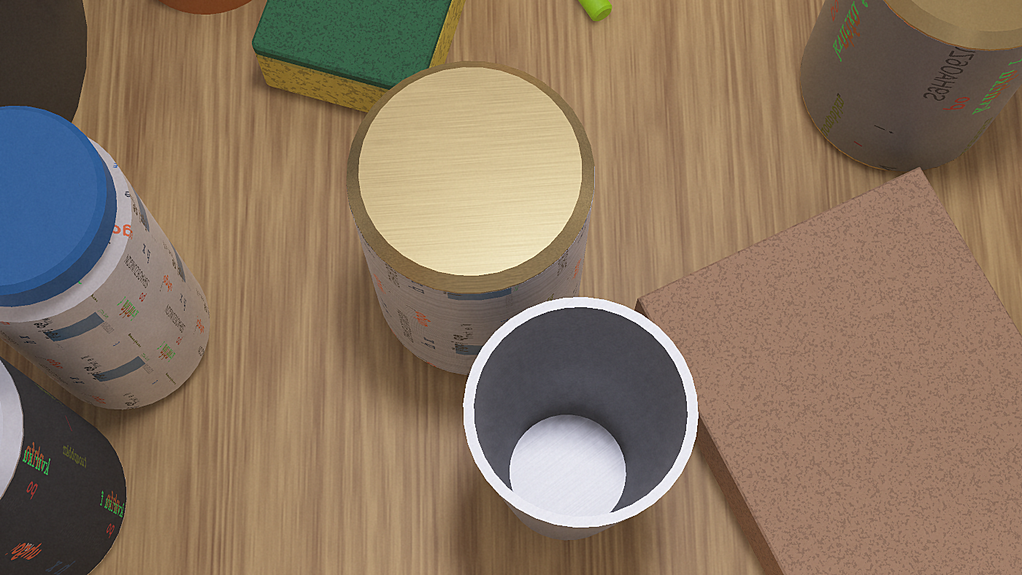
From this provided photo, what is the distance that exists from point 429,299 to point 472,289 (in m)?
0.020

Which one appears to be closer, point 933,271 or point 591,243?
point 933,271

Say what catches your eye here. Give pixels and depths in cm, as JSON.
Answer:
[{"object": "cup", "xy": [579, 415], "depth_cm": 51.9}]

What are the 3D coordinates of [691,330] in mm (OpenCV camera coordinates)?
(62, 15, 504)

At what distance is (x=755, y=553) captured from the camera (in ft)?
1.662

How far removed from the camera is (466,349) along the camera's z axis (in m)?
0.488

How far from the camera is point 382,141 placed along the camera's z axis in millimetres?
436

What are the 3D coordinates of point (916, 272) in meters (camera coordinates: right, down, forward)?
(0.141, -0.005, 0.510)

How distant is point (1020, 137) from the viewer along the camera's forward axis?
0.555 metres

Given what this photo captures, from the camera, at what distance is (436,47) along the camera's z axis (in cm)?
53.7

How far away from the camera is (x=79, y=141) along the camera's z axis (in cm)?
40.4

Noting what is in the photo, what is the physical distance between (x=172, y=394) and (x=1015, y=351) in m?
0.294

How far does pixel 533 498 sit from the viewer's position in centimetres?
51.1

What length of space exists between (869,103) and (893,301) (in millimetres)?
69

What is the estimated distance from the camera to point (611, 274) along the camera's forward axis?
1.768 feet

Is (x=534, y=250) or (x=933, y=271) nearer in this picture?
(x=534, y=250)

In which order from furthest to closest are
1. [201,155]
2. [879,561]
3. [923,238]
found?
1. [201,155]
2. [923,238]
3. [879,561]

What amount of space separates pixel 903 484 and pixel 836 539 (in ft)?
0.096
